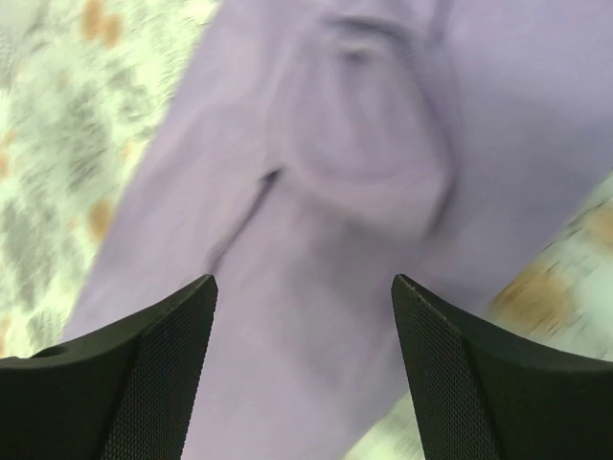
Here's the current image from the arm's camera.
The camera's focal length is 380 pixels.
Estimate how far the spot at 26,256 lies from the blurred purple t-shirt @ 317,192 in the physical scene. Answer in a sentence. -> I get 402mm.
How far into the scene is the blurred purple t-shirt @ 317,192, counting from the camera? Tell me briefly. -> 212mm or so.
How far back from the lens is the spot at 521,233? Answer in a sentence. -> It's 156mm away.
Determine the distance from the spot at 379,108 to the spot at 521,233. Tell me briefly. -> Approximately 90mm.
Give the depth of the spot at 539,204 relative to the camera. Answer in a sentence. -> That's 153mm.
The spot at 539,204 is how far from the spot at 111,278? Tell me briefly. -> 325mm or so.
